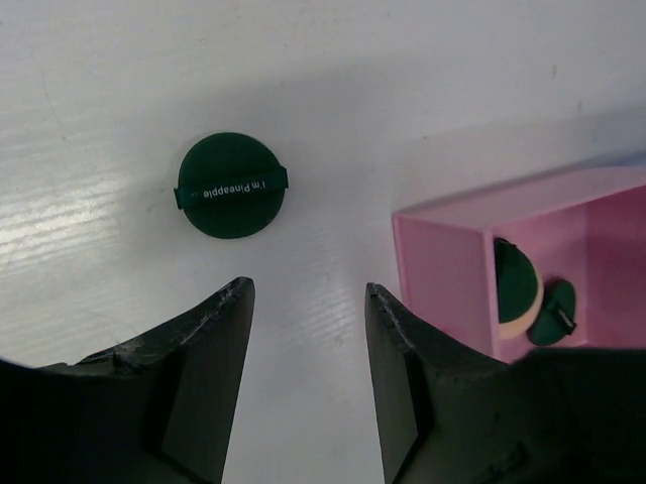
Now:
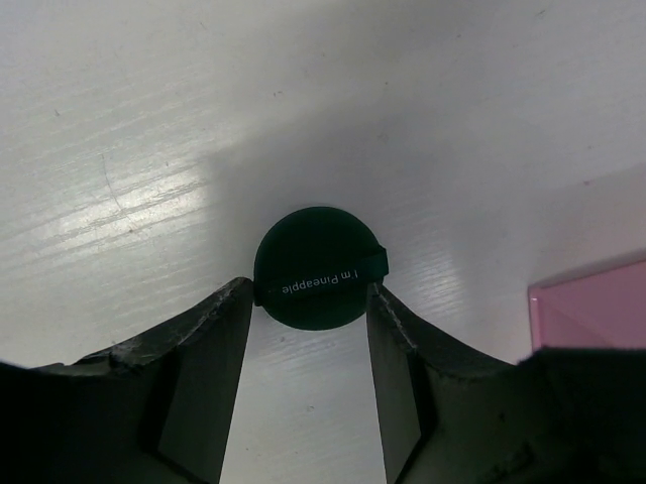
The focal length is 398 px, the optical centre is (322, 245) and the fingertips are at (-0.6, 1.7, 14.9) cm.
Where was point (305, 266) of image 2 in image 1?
[222, 175]
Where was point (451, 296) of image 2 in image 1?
[335, 220]
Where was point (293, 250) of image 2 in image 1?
[212, 162]
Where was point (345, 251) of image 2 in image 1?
[254, 166]
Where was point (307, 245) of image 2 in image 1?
[224, 159]
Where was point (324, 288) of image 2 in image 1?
[238, 195]
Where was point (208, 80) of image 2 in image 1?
[145, 20]
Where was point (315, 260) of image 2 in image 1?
[230, 171]
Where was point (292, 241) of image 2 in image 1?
[211, 155]
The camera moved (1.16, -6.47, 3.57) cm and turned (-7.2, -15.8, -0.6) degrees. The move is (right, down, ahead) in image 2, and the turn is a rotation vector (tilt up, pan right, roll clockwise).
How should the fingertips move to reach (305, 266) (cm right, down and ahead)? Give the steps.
Match in image 1: (222, 175)
Lens distortion: small
With the camera's turn undone = (222, 175) rotated by (7.2, 15.8, 0.6) degrees = (334, 124)
Parallax in y = 124 − 266 = -142 px
Pixels from centre = 124 − 245 = -121 px
Depth = (focal length × move down − pixels from centre × move ahead) ÷ parallax = (398 × (-6.47) − (-121) × 3.57) ÷ (-142) = (-2575.06 − (-431.97)) ÷ (-142) = -2143.09 ÷ (-142) = 15.1 cm
Right of the camera = (x − centre x) × depth ÷ focal length = (305 − 322) × 15.1 ÷ 398 = -0.6 cm
Down from the camera = (y − centre y) × depth ÷ focal length = (266 − 245) × 15.1 ÷ 398 = 0.8 cm
Offset = (right, down, depth) − fingertips = (-0.6, 0.8, 15.1) − (-0.6, 1.7, 14.9) = (0.0, -0.9, 0.2) cm
Between the fingers? maybe
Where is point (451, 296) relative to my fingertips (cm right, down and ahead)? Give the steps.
Match in image 1: (335, 220)
Lens distortion: small
With the camera's turn undone = (335, 220) rotated by (7.2, 15.8, 0.6) degrees = (451, 167)
Parallax in y = 167 − 296 = -129 px
Pixels from centre = 167 − 245 = -78 px
Depth = (focal length × move down − pixels from centre × move ahead) ÷ parallax = (398 × (-6.47) − (-78) × 3.57) ÷ (-129) = (-2575.06 − (-278.46)) ÷ (-129) = -2296.6 ÷ (-129) = 17.8 cm
Right of the camera = (x − centre x) × depth ÷ focal length = (451 − 322) × 17.8 ÷ 398 = 5.8 cm
Down from the camera = (y − centre y) × depth ÷ focal length = (296 − 245) × 17.8 ÷ 398 = 2.3 cm
Offset = (right, down, depth) − fingertips = (5.8, 2.3, 17.8) − (-0.6, 1.7, 14.9) = (6.4, 0.6, 2.9) cm
Between the fingers? no
